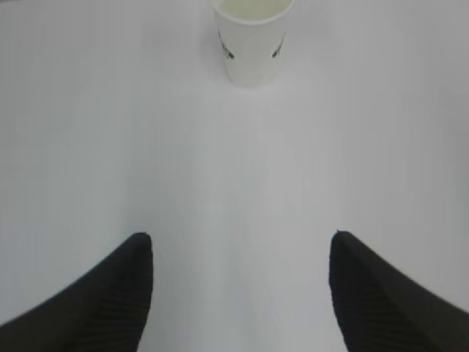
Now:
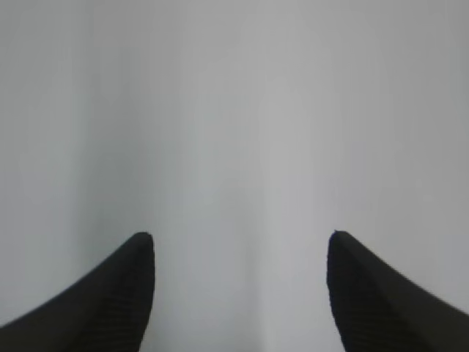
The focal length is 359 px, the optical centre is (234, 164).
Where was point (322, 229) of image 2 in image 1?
out of view
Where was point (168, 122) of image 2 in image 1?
[194, 267]
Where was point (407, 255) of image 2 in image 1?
out of view
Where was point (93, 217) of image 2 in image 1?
out of view
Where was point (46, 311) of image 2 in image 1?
on the gripper
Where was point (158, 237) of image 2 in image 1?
out of view
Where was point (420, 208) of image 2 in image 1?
out of view
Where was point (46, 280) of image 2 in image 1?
out of view
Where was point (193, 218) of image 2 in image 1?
out of view
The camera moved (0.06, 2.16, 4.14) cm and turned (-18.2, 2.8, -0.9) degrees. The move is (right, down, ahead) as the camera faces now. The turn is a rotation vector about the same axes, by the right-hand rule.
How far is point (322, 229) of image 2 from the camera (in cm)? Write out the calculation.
Match in image 1: out of view, so can't triangulate
Depth by eye ~ 29.7 cm
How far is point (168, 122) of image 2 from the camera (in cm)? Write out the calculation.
Match in image 1: (194, 267)
Lens distortion: small
Corrected for the turn = (194, 267) rotated by (18.2, -2.8, 0.9) degrees = (177, 150)
Disparity in y = 150 - 122 = 28 px
Pixels from centre = 150 - 164 = -14 px
Depth = (focal length * move down - pixels from centre * move ahead) / disparity = (359 * 2.16 - (-14) * 4.14) / 28 = (775.44 - (-57.96)) / 28 = 833.4 / 28 = 29.8 cm
